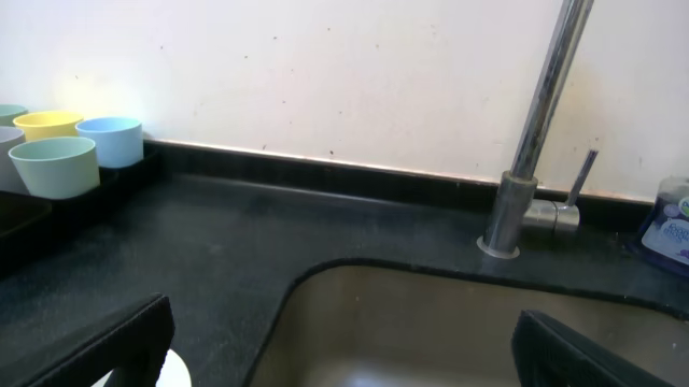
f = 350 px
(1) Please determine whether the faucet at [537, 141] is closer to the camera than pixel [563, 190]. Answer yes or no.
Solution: yes
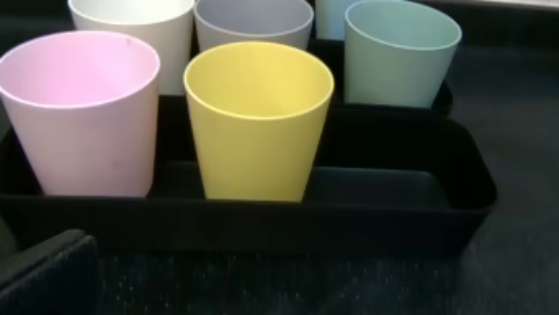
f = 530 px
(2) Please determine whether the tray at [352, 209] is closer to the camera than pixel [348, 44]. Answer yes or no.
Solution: yes
